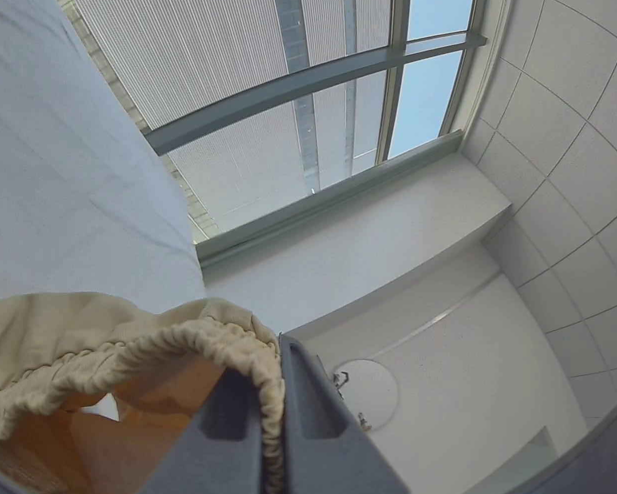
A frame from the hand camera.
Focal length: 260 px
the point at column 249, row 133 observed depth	4.6 feet
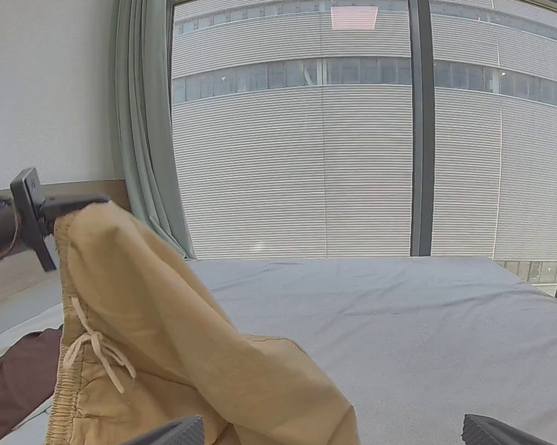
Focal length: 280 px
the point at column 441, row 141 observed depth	4.2 feet
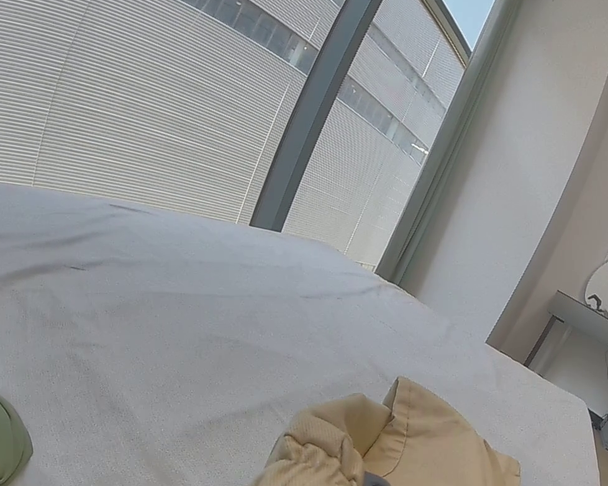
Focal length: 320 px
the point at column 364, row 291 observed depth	3.5 feet
